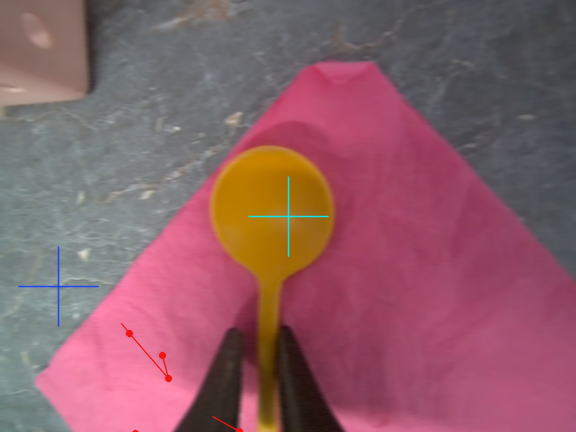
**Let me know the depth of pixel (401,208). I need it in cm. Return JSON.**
{"value_cm": 8.8}

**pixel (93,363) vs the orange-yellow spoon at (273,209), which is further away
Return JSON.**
{"value": "pixel (93,363)"}

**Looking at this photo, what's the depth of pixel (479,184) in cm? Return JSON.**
{"value_cm": 8.7}

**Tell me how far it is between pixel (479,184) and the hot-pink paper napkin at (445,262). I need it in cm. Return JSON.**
{"value_cm": 2.6}

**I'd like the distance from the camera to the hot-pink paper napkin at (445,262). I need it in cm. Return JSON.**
{"value_cm": 9.0}

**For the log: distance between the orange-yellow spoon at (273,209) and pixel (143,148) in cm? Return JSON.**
{"value_cm": 6.2}

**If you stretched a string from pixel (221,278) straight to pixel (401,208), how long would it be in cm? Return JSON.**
{"value_cm": 7.0}

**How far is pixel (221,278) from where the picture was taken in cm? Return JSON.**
{"value_cm": 9.5}

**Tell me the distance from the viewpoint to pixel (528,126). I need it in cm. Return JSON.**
{"value_cm": 8.6}

